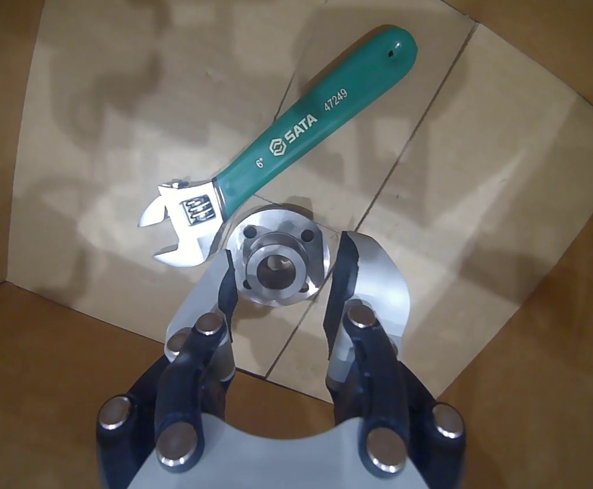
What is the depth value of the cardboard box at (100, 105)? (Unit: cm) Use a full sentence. From the viewpoint of this photo, the cardboard box at (100, 105) is 12.8 centimeters away.
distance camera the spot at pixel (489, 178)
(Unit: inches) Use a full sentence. The distance from the camera to the spot at pixel (489, 178) is 5.7 inches.
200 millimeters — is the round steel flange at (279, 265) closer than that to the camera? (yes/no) yes
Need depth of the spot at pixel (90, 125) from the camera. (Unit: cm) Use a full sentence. In camera coordinates, the spot at pixel (90, 125) has a depth of 13.1 centimeters.
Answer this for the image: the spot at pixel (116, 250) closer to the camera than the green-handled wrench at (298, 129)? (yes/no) no
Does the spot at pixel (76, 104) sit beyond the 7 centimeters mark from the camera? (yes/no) yes
